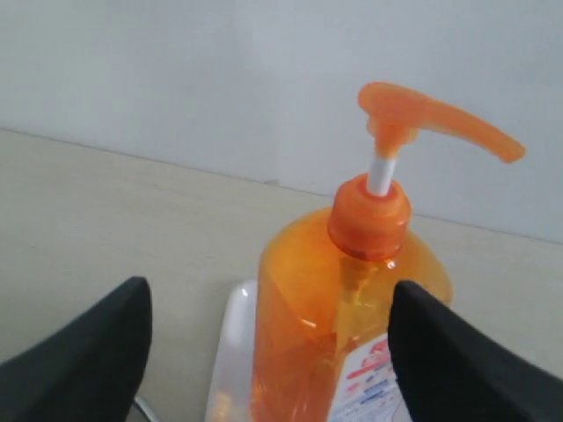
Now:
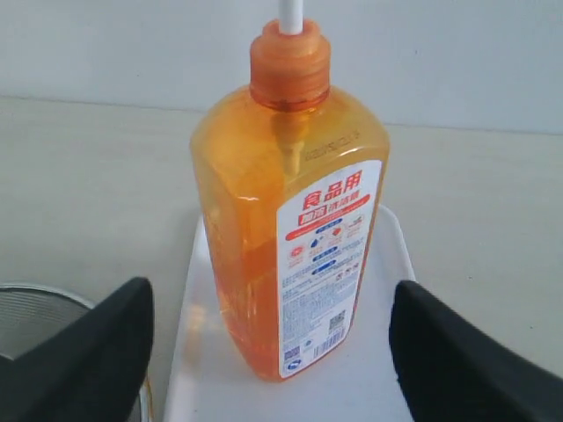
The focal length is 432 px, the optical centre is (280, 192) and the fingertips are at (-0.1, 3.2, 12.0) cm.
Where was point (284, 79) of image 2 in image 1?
[365, 234]
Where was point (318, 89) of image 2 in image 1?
[396, 244]
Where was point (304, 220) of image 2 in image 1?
[367, 362]
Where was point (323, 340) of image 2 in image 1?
out of view
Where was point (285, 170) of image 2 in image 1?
[357, 316]
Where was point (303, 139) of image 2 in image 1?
[376, 288]
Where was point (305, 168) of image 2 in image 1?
[377, 318]
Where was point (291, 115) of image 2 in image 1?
[366, 264]
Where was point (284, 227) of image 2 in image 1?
[348, 368]
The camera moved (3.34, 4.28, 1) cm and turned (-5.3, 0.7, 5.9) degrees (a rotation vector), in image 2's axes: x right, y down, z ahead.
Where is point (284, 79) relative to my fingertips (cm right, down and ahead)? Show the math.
Same point in image 1: (365, 234)
Lens distortion: small
Without the rotation = (365, 234) rotated by (5.3, -0.7, -5.9) degrees = (361, 185)
Disparity in y = 185 - 79 = 106 px
Pixels from centre = 185 - 192 = -7 px
Depth = (focal length * move down - pixels from centre * move ahead) / disparity = (432 * 4.28 - (-7) * 1) / 106 = (1848.96 - (-7)) / 106 = 1855.96 / 106 = 17.5 cm
Right of the camera = (x - centre x) * depth / focal length = (284 - 280) * 17.5 / 432 = 0.2 cm
Down from the camera = (y - centre y) * depth / focal length = (79 - 192) * 17.5 / 432 = -4.6 cm
From the fingertips = (right, down, depth) - fingertips = (0.2, -4.6, 17.5) - (-0.1, 3.2, 12.0) = (0.3, -7.8, 5.5) cm
Between the fingers? no
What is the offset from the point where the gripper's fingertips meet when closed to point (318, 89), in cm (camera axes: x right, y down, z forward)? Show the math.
Same point in image 1: (396, 244)
Lens distortion: small
Without the rotation = (396, 244) rotated by (5.3, -0.7, -5.9) degrees = (392, 192)
Disparity in y = 192 - 89 = 103 px
Pixels from centre = 192 - 192 = 0 px
Depth = (focal length * move down - pixels from centre * move ahead) / disparity = (432 * 4.28 - 0 * 1) / 103 = (1848.96 - 0) / 103 = 1848.96 / 103 = 18.0 cm
Right of the camera = (x - centre x) * depth / focal length = (318 - 280) * 18.0 / 432 = 1.6 cm
Down from the camera = (y - centre y) * depth / focal length = (89 - 192) * 18.0 / 432 = -4.3 cm
From the fingertips = (right, down, depth) - fingertips = (1.6, -4.3, 18.0) - (-0.1, 3.2, 12.0) = (1.7, -7.5, 6.0) cm
Between the fingers? no
